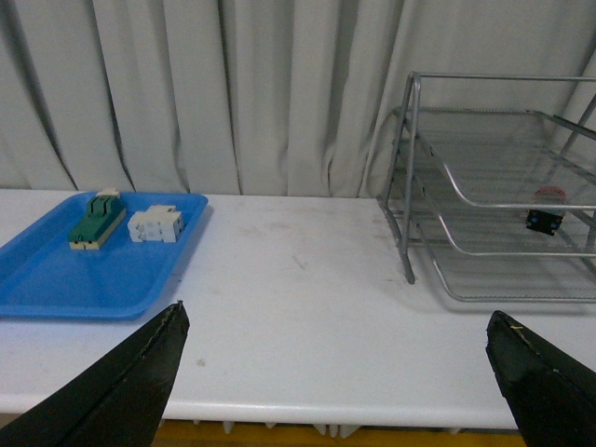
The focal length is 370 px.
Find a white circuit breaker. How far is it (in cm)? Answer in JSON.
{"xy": [155, 224], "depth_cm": 60.8}
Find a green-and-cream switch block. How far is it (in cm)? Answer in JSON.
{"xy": [98, 221], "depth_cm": 62.2}
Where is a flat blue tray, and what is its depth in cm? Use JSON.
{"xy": [56, 280], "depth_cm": 53.4}
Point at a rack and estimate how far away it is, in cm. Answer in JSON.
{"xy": [407, 178], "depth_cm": 54.1}
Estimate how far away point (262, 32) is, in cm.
59.6
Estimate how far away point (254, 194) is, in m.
0.778
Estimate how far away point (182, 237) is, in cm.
60.2
